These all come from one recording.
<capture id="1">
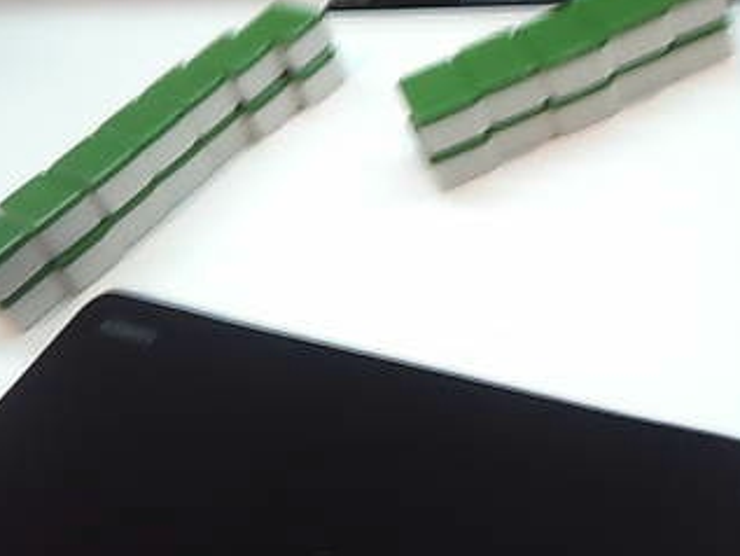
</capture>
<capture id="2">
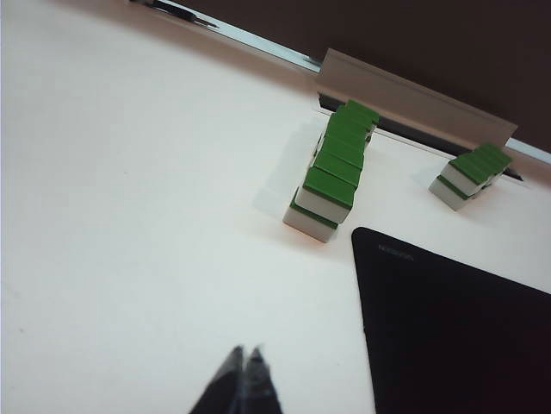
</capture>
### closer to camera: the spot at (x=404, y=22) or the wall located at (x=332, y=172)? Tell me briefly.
The wall located at (x=332, y=172) is the nearer one.

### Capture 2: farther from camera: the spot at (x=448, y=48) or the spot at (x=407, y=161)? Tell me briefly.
The spot at (x=448, y=48).

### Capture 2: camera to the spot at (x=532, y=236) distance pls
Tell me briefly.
0.506 m.

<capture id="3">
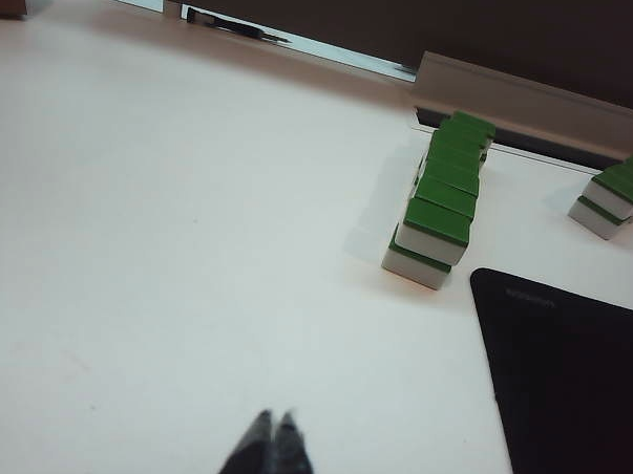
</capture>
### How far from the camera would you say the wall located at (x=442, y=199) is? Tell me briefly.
Close to 0.335 m.

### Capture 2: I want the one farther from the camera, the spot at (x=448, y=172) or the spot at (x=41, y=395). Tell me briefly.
Probably the spot at (x=448, y=172).

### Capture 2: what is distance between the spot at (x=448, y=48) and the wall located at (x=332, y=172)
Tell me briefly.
Approximately 0.435 m.

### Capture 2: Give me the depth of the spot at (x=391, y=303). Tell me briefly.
It's about 0.303 m away.

